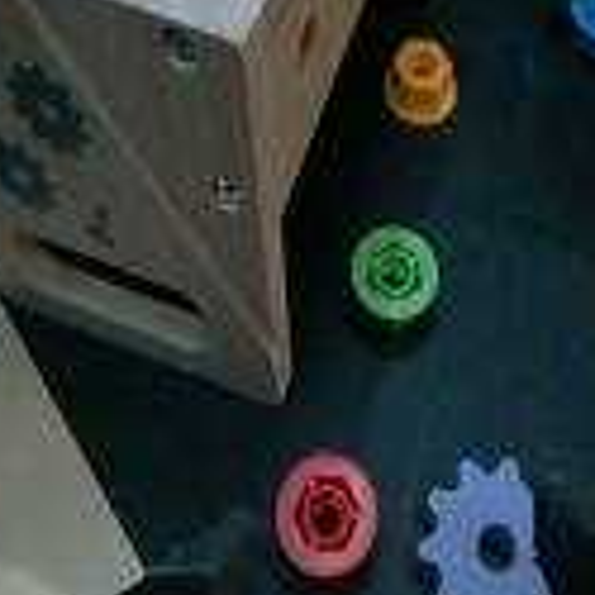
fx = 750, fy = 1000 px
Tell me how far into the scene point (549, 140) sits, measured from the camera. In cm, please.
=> roughly 33.4 centimeters
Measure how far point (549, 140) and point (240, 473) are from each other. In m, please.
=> roughly 0.181 meters
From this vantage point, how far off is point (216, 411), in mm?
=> roughly 279 millimeters
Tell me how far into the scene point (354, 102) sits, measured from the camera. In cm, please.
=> roughly 34.7 centimeters
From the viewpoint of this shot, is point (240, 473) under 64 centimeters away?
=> yes
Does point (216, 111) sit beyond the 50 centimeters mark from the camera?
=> no
